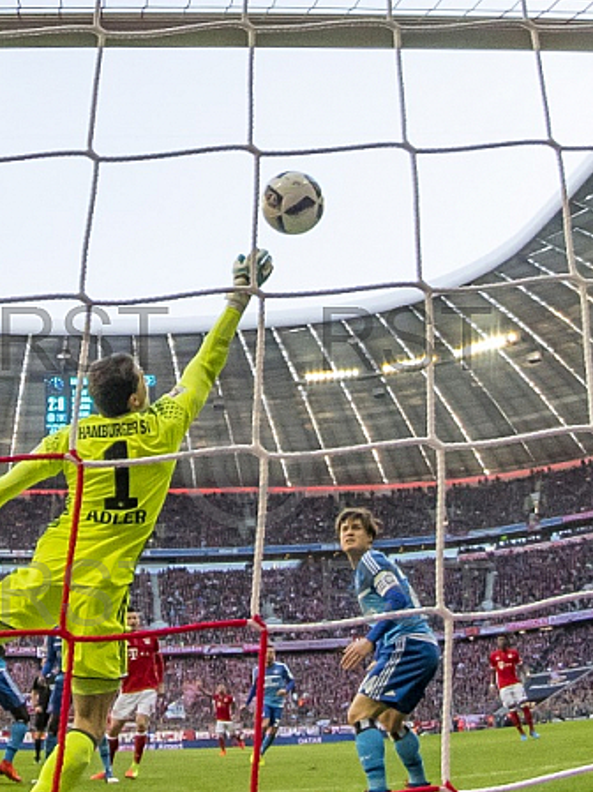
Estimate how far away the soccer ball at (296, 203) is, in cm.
443.4
